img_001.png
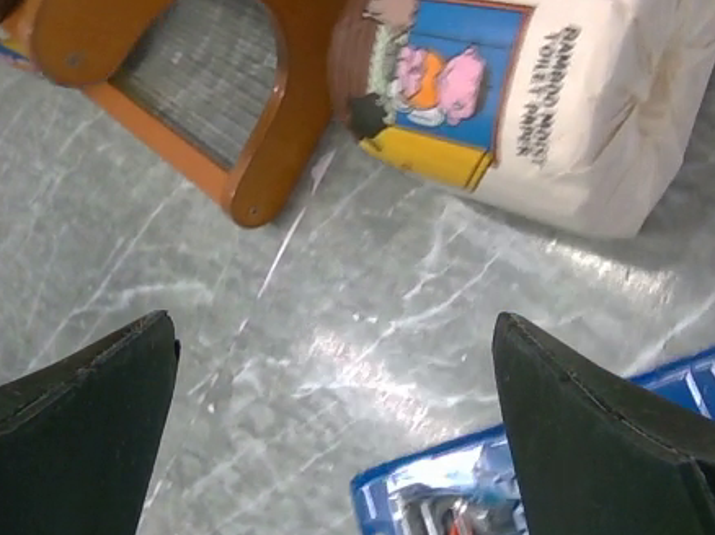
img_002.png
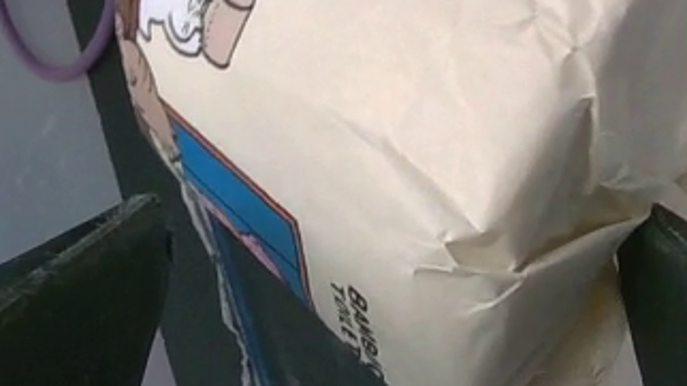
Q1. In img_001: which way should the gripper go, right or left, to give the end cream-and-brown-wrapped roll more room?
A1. left

